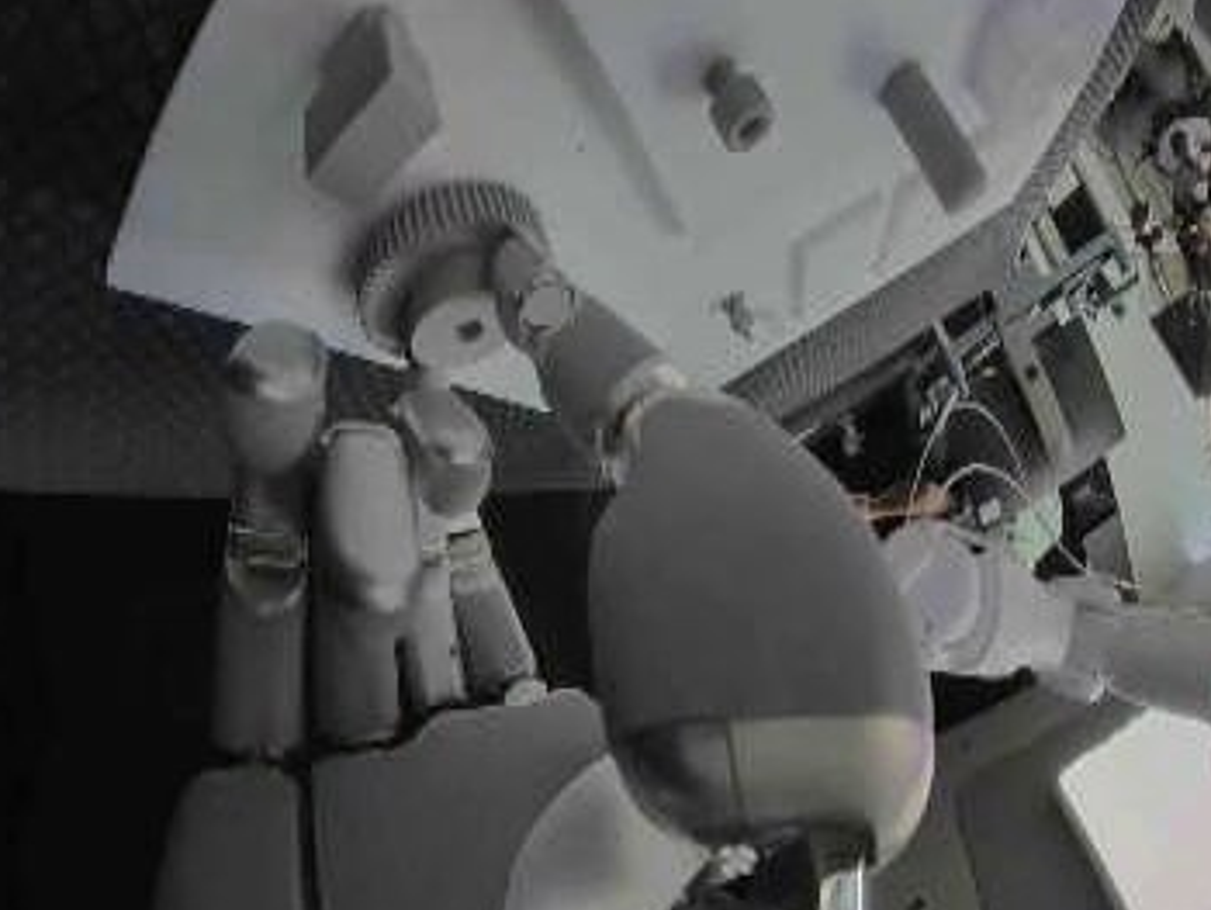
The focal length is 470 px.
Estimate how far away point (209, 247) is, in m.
0.096
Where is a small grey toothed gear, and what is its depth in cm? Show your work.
Pixel: (448, 219)
Opposite edges: (362, 307), (518, 193)
Apparent span = √((518 − 362)² + (307 − 193)²) = 193 px
Actual span ≈ 4.9 cm
Distance from the camera = focal length × actual span / apparent span = 470 × 4.9 / 193 = 11.9 cm
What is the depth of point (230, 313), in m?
0.116
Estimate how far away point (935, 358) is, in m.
1.117
